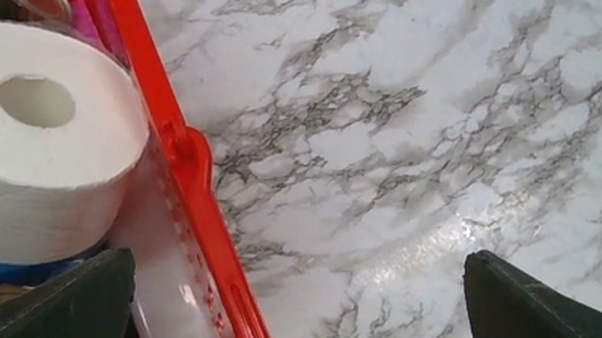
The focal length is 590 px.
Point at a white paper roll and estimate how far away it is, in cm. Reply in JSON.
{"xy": [18, 125], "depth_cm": 26.4}
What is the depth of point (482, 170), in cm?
54.6
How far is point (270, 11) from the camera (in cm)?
58.5
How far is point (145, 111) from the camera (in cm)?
29.9
